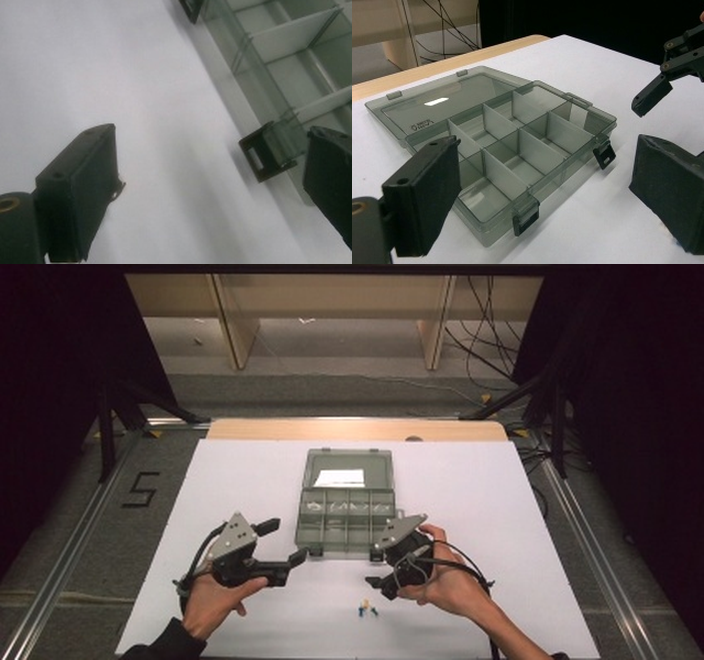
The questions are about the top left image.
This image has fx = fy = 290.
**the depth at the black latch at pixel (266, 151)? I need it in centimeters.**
Approx. 15.6 cm.

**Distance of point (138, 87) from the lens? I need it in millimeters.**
Approx. 188 mm.

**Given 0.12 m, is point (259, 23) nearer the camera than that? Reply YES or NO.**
NO.

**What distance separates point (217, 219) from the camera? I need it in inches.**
Approx. 6.4 in.

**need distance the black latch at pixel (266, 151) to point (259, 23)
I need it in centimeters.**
Approx. 10.6 cm.

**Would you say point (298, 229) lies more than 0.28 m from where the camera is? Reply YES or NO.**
NO.

